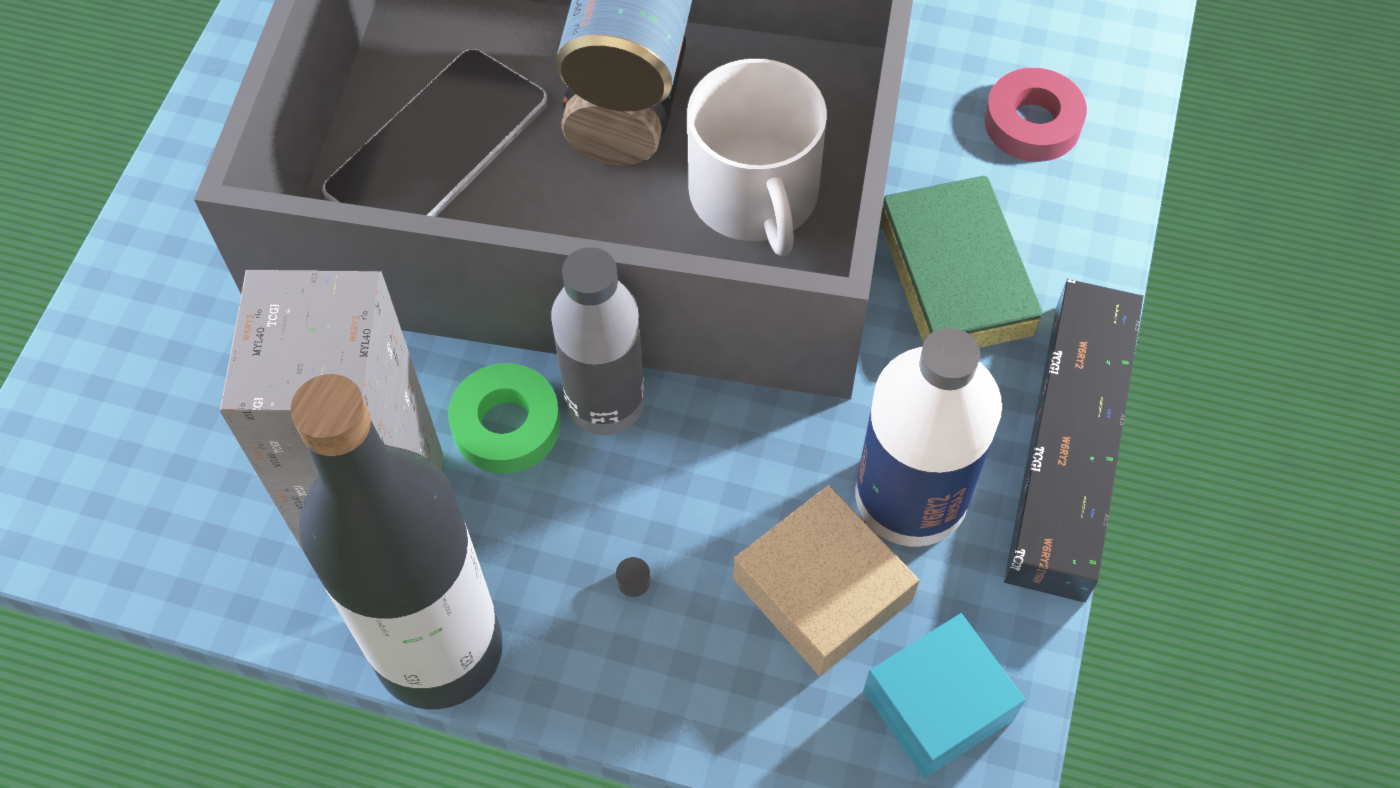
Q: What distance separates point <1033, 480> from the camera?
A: 0.918 m
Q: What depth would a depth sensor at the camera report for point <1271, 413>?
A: 2.024 m
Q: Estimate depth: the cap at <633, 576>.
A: 0.914 m
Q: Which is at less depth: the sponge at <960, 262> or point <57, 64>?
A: the sponge at <960, 262>
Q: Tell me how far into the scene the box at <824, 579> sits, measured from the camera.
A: 0.889 m
